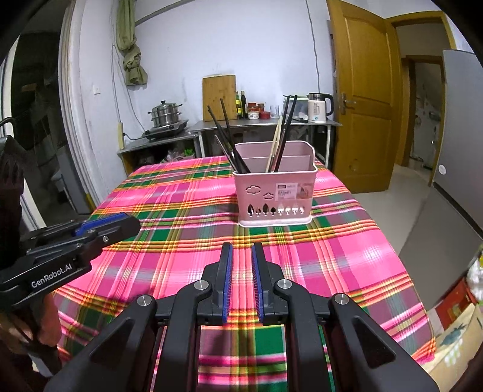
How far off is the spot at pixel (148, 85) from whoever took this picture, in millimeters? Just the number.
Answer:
1430
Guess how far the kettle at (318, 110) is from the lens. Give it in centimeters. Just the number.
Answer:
118.0
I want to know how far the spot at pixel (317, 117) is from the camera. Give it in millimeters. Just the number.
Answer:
1211
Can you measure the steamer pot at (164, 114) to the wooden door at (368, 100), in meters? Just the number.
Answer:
1.775
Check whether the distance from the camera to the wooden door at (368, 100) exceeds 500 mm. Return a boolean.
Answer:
True
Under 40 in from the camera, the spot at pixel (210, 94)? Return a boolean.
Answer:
False
